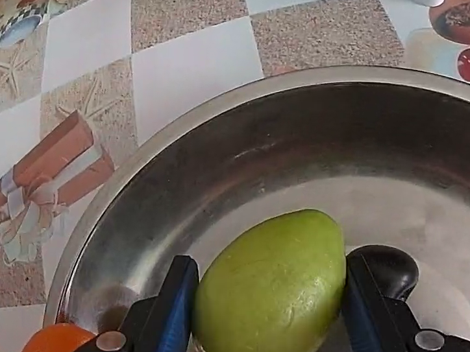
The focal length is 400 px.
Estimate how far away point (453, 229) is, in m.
0.138
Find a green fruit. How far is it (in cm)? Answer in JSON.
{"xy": [267, 299], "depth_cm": 9.3}
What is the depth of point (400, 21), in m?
0.173
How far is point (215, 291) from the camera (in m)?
0.099
